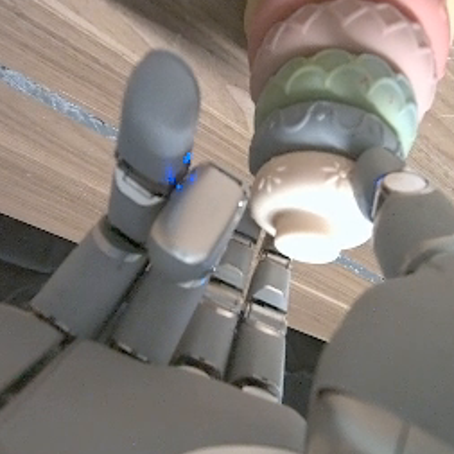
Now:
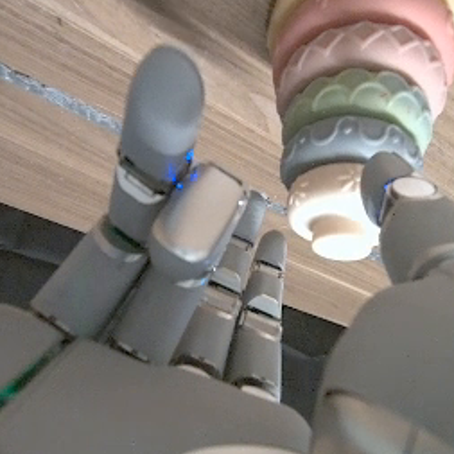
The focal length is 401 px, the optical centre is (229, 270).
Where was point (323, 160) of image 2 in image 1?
[293, 147]
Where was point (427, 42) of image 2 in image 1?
[417, 25]
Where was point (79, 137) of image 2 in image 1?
[46, 128]
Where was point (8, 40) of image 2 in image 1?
out of view
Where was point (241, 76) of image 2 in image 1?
[217, 65]
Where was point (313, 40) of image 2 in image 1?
[290, 15]
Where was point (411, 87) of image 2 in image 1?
[396, 74]
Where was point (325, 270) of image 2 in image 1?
[307, 282]
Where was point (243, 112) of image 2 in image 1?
[220, 106]
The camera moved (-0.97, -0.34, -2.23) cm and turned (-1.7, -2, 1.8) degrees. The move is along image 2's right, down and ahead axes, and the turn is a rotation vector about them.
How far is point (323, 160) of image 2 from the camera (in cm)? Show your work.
Match in image 1: (293, 147)
Lens distortion: small, but non-square pixels can throw off triangulation
Estimated depth: about 15.9 cm
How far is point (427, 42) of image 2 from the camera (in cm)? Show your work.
Match in image 1: (417, 25)
Lens distortion: small, but non-square pixels can throw off triangulation
Estimated depth: about 15.6 cm
